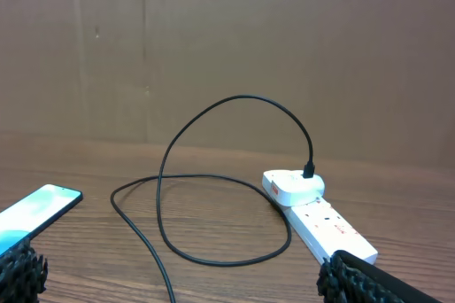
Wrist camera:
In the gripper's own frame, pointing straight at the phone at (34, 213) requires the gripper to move down.
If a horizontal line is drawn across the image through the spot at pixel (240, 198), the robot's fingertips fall below it.
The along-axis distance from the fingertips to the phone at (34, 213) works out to 255 millimetres.
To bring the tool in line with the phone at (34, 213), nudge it left.
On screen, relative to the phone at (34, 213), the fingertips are lower.
